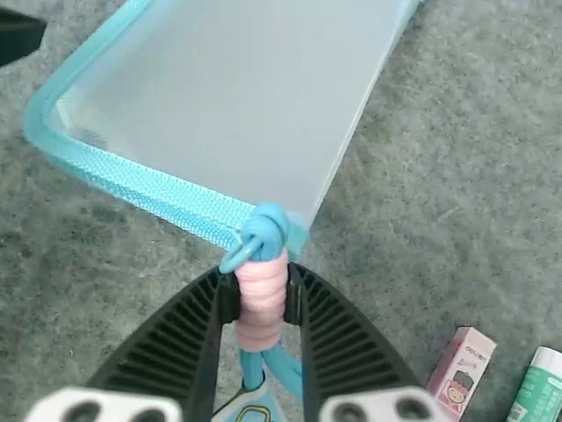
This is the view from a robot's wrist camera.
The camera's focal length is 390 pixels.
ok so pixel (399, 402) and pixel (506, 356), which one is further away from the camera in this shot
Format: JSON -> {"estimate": "pixel (506, 356)"}
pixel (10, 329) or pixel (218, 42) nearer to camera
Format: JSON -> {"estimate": "pixel (10, 329)"}
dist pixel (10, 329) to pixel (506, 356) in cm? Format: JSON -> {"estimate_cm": 26.0}
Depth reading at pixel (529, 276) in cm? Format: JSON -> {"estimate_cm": 23.4}
